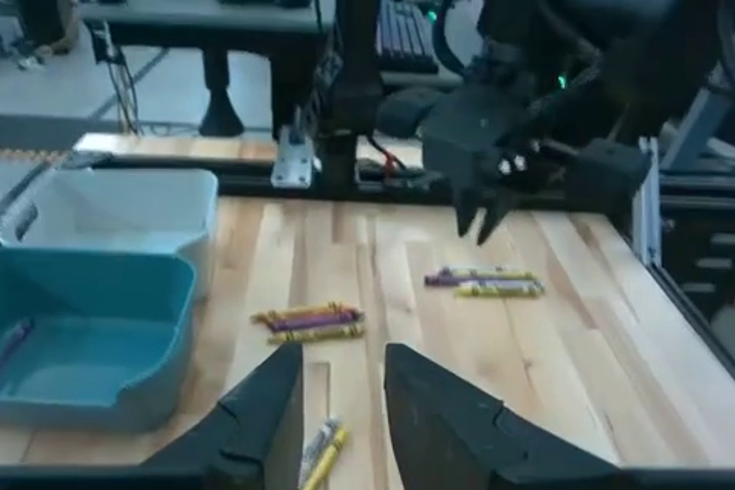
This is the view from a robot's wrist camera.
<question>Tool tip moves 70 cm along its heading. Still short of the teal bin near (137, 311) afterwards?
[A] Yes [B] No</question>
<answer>B</answer>
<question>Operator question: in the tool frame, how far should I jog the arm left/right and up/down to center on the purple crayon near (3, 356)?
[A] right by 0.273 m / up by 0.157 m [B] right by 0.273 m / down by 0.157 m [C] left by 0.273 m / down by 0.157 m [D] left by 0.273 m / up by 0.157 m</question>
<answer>C</answer>
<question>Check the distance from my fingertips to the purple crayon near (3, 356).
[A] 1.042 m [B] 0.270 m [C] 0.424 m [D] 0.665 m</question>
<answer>C</answer>
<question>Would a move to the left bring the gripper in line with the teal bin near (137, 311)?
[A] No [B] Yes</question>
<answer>B</answer>
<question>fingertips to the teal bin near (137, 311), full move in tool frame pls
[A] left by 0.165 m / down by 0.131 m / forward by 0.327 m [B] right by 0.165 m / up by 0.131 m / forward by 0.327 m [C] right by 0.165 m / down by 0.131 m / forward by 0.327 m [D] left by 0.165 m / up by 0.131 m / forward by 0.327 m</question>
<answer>A</answer>
